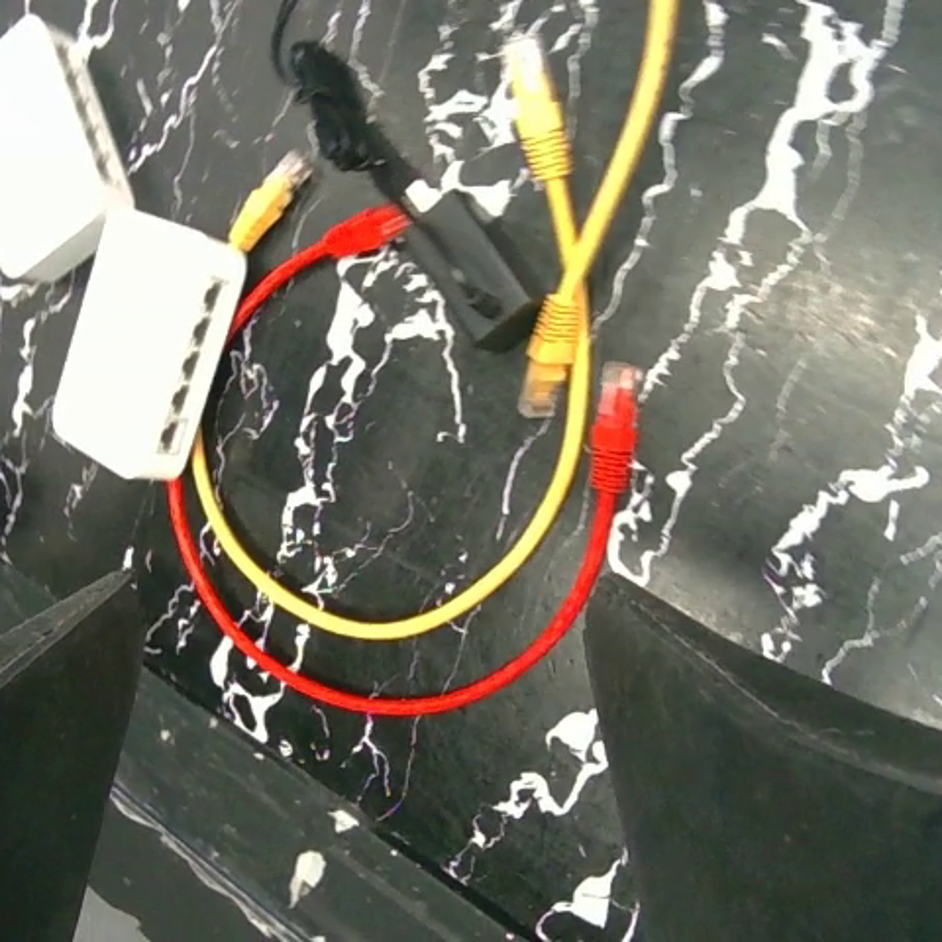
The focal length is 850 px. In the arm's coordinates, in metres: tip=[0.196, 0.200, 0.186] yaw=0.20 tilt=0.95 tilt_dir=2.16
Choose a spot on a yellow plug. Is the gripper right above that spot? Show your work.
Yellow plug: at (269, 201)
Spot straight below the gripper: (572, 521)
Gap right in the image ~ -0.119 m
Gap up in the image ~ 0.127 m
Image right, in the arm's axes = (cos(yaw), sin(yaw)) = (cos(0.20), sin(0.20)) = (0.980, 0.199)
Image up, in the arm's axes = (-sin(yaw), cos(yaw)) = (-0.199, 0.980)
Move = gap right * image right + gap up * image up = -0.119 * (0.980, 0.199) + 0.127 * (-0.199, 0.980) = (-0.142, 0.101) m
Target = tip + move = (0.196, 0.200) + (-0.142, 0.101) = (0.054, 0.301) m
Distance to move = sqrt((-0.142)**2 + 0.101**2) = 0.174 m
Lined up (within 0.02 m)? 0.174 >= 0.02, so no
